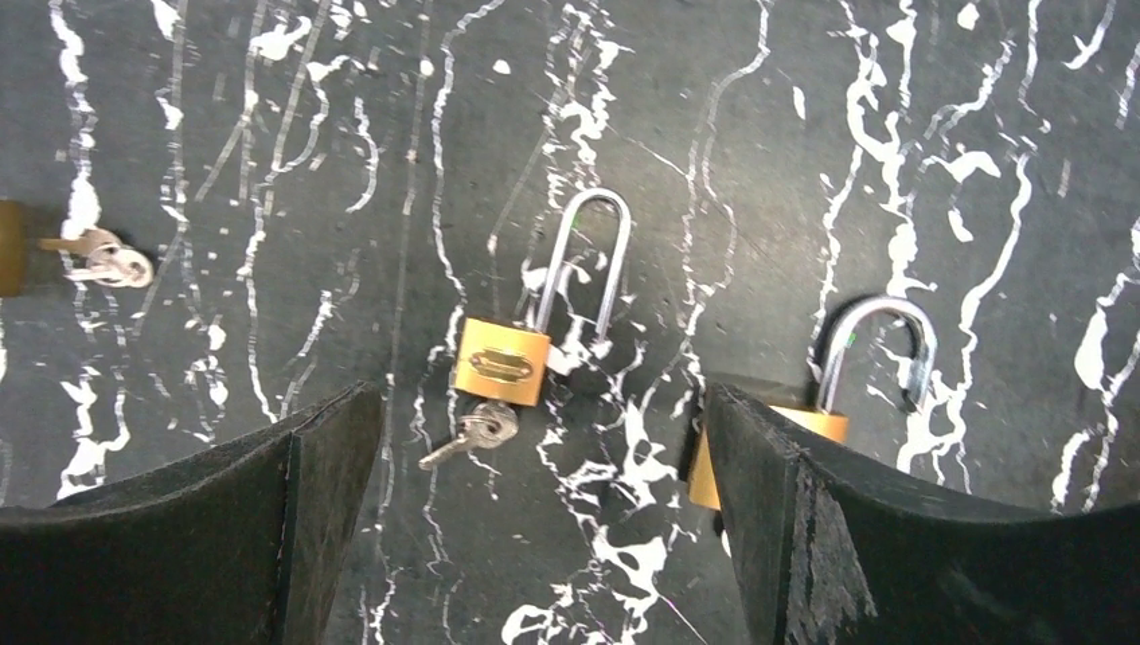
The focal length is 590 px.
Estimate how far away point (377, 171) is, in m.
0.209
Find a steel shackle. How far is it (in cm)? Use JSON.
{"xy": [596, 194], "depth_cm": 20.1}
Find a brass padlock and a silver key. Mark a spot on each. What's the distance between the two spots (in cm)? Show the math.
Brass padlock: pixel (500, 363), depth ≈ 20.1 cm
Silver key: pixel (488, 423), depth ≈ 21.0 cm
Gap in the image plane ≈ 2.3 cm
Depth gap = 21.0 − 20.1 = 0.9 cm
Straight-line distance = √(gap in the image plane² + depth gap²) = √(2.3² + 0.9²) = 2.5 cm
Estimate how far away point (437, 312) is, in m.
0.213
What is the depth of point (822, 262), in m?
0.202
